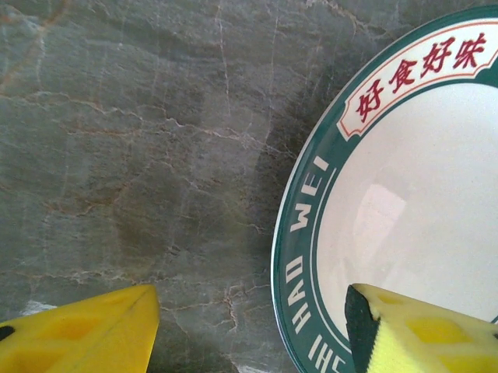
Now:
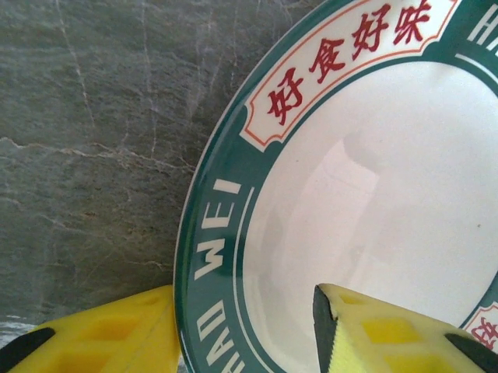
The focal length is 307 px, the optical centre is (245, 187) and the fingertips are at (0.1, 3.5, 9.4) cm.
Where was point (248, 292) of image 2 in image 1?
[319, 256]
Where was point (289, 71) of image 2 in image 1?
[376, 81]
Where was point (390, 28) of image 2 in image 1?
[452, 55]
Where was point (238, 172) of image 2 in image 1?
[329, 153]
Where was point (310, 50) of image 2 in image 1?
[392, 67]
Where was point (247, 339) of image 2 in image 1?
[314, 295]
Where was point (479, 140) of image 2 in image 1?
out of view
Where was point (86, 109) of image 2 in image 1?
[226, 102]
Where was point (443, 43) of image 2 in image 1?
[493, 70]
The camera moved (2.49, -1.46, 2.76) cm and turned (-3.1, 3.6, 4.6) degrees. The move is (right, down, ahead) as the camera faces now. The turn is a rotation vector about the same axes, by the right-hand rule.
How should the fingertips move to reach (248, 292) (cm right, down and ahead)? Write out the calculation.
Match in image 1: (319, 256)
Lens distortion: small
Without the rotation = (319, 256) rotated by (3.1, -3.6, -4.6) degrees = (303, 233)
Disparity in y = 233 − 292 = -59 px
Pixels from centre = 233 − 187 = 46 px
Depth = (focal length × move down − pixels from centre × move ahead) / disparity = (307 × (-1.46) − 46 × 2.76) / (-59) = (-448.22 − 126.96) / (-59) = -575.18 / (-59) = 9.7 cm
Right of the camera = (x − centre x) × depth / focal length = (248 − 245) × 9.7 / 307 = 0.1 cm
Down from the camera = (y − centre y) × depth / focal length = (292 − 187) × 9.7 / 307 = 3.3 cm
From the fingertips = (right, down, depth) − fingertips = (0.1, 3.3, 9.7) − (0.1, 3.5, 9.4) = (0.0, -0.2, 0.3) cm
Between the fingers? yes
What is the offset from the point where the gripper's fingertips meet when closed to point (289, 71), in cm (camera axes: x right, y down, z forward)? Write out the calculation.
Match in image 1: (376, 81)
Lens distortion: small
Without the rotation = (376, 81) rotated by (3.1, -3.6, -4.6) degrees = (347, 55)
Disparity in x = 347 − 289 = 58 px
Pixels from centre = 347 − 245 = 102 px
Depth = (focal length × move right − pixels from centre × move ahead) / disparity = (307 × 2.49 − 102 × 2.76) / 58 = (764.43 − 281.52) / 58 = 482.91 / 58 = 8.3 cm
Right of the camera = (x − centre x) × depth / focal length = (289 − 245) × 8.3 / 307 = 1.2 cm
Down from the camera = (y − centre y) × depth / focal length = (71 − 187) × 8.3 / 307 = -3.1 cm
From the fingertips = (right, down, depth) − fingertips = (1.2, -3.1, 8.3) − (0.1, 3.5, 9.4) = (1.1, -6.6, -1.1) cm
Between the fingers? no
